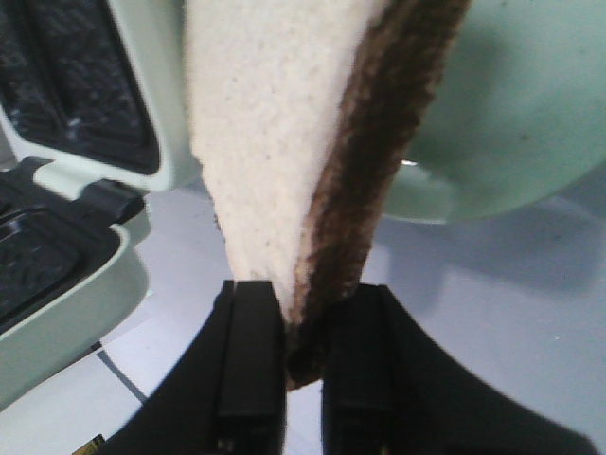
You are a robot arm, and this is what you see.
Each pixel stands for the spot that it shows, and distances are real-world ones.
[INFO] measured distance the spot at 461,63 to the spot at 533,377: 125 millimetres
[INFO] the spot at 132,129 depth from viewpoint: 228 millimetres
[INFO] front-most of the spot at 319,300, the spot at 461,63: The spot at 319,300
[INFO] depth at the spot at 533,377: 184 millimetres
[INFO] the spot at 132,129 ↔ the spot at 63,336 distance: 100 millimetres
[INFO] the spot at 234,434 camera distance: 76 millimetres
